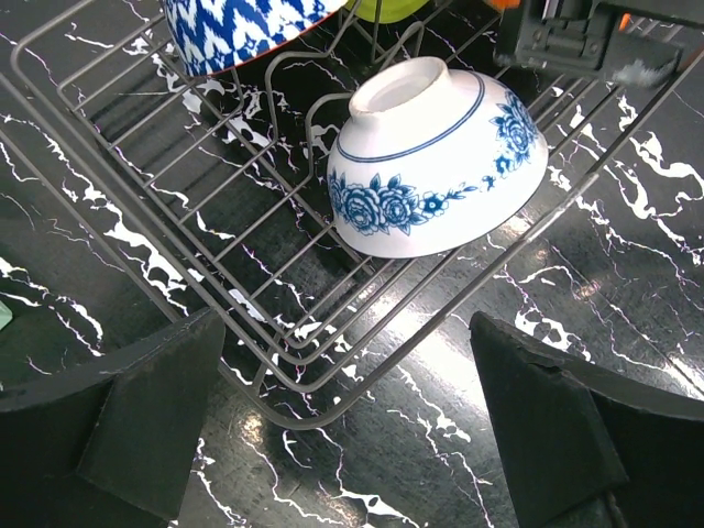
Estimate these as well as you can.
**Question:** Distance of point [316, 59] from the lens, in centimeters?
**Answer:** 29.4

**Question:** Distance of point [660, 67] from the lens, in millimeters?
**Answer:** 201

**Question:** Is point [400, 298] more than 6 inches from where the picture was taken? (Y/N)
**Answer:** Y

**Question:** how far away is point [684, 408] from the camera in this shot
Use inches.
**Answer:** 2.8

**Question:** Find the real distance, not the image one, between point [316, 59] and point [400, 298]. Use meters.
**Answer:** 0.173

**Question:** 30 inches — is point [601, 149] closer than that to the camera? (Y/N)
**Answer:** Y

